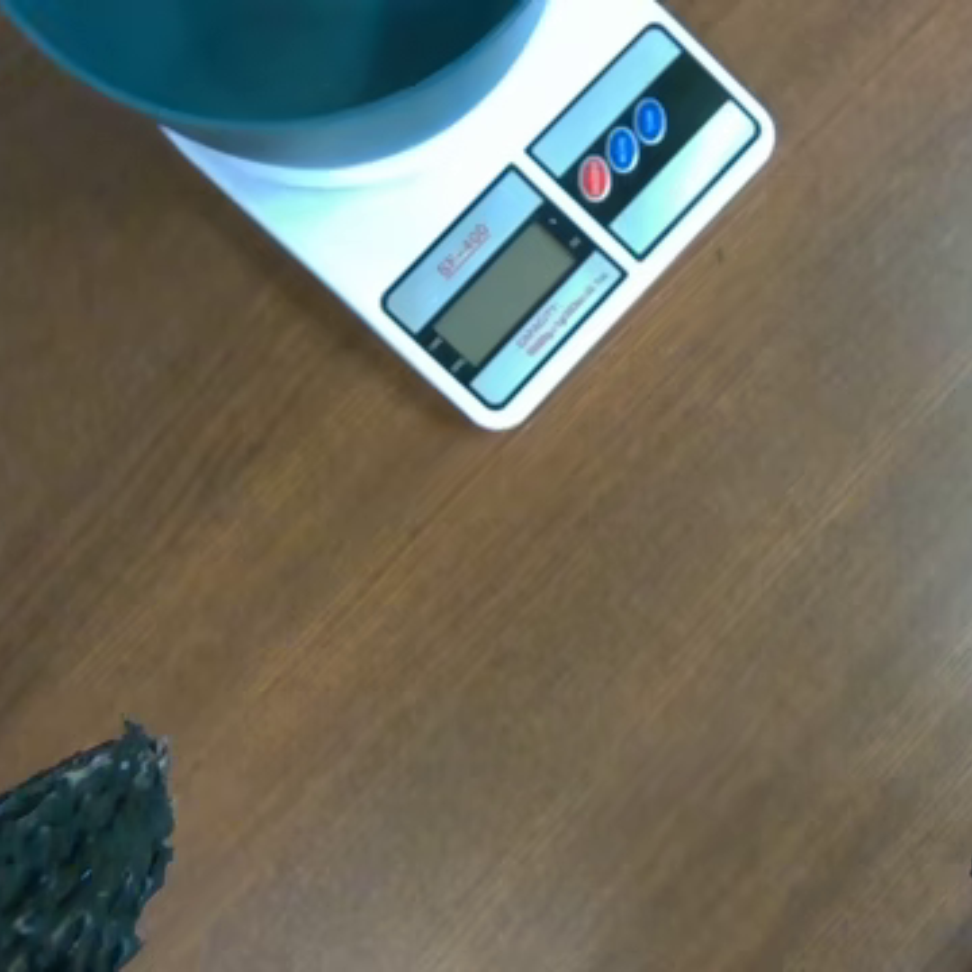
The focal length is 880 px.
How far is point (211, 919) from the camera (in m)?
0.299
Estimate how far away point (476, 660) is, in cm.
31.0
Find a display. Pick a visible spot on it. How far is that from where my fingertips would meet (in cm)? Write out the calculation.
Where the fingertips would meet: pixel (581, 797), depth: about 9.5 cm
Display: pixel (476, 322), depth: about 30.2 cm
Forward = object depth - fingertip depth = 30.2 - 9.5 = 20.7 cm
Right of the fingertips: about -3.8 cm
Down from the fingertips: about -9.0 cm
Distance = sqrt(forward^2 + right^2 + down^2) = sqrt(20.7^2 + (-3.8)^2 + (-9.0)^2) = 22.9 cm
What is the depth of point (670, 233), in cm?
31.0
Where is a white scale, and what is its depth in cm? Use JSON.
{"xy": [490, 241], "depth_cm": 30.3}
